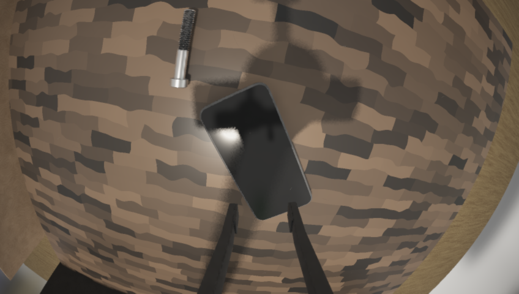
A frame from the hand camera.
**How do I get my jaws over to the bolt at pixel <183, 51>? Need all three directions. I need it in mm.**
73 left, 113 up, 77 forward

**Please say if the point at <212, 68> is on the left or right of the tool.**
left

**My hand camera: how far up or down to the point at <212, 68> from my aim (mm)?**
94 up

